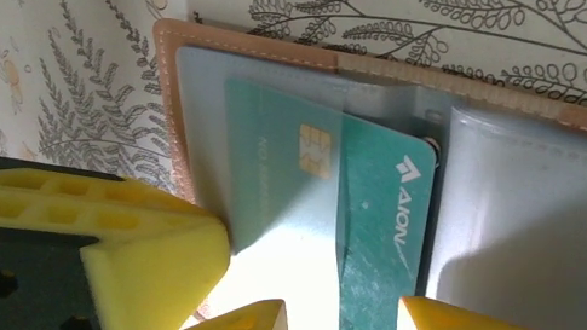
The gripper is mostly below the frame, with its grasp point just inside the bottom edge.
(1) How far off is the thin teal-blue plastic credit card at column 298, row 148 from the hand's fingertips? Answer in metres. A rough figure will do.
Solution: About 0.04 metres.
